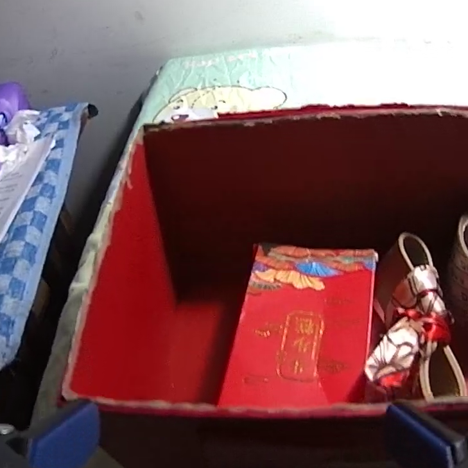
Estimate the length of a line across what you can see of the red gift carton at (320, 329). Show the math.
Actual size ~ 7.7 cm
Endpoints: (238, 323), (369, 334)
Size in the image = sqrt((369 - 238)**2 + (334 - 323)**2) = 131 px
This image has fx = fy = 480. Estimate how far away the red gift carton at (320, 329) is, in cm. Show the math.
Distance from the camera = focal length * actual size / size in the image = 480 * 7.7 / 131 = 28.2 cm
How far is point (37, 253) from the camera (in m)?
0.455
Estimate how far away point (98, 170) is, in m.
0.786
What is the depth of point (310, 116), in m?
0.271
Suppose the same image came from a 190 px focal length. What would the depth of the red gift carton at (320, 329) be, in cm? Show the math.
Distance from the camera = focal length * actual size / size in the image = 190 * 7.7 / 131 = 11.2 cm
